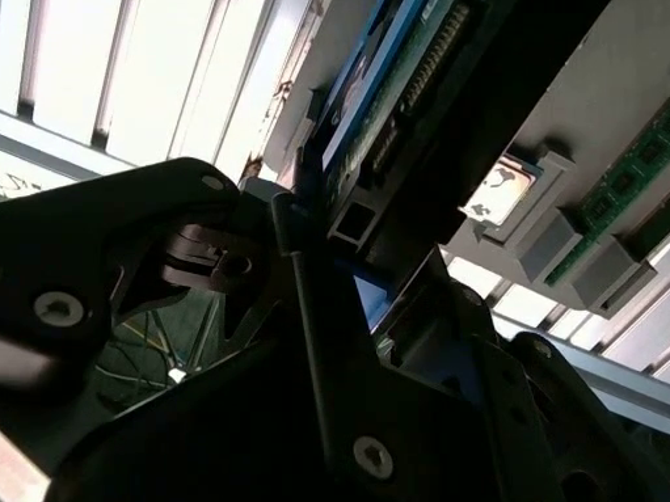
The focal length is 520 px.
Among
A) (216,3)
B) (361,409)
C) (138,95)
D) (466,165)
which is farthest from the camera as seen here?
(138,95)

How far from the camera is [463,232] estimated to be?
10.78 inches

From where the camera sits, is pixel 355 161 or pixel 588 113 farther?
pixel 588 113

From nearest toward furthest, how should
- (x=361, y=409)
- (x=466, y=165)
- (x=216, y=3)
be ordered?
(x=361, y=409) < (x=466, y=165) < (x=216, y=3)

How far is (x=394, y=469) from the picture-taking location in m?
0.067

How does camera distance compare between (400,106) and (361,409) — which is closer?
(361,409)

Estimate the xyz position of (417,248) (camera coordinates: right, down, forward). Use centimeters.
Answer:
(1.7, -0.1, 10.8)

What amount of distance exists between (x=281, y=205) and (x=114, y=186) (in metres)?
0.036

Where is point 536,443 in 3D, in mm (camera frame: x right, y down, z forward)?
(32, 30, 83)

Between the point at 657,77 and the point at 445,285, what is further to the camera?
the point at 657,77

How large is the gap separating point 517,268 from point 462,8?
0.219 m

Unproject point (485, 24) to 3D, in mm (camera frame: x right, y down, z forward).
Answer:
(25, -38, 86)

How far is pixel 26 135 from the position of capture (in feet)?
0.870

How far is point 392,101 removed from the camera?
10.2cm

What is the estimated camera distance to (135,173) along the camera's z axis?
0.097 meters

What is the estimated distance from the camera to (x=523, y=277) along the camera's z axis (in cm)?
29.0

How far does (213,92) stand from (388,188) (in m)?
0.179

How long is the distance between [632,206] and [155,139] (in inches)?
9.67

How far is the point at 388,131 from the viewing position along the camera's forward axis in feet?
0.328

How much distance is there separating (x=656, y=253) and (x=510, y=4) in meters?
0.260

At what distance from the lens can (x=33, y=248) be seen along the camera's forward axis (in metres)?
0.072

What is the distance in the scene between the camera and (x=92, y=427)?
0.065 metres
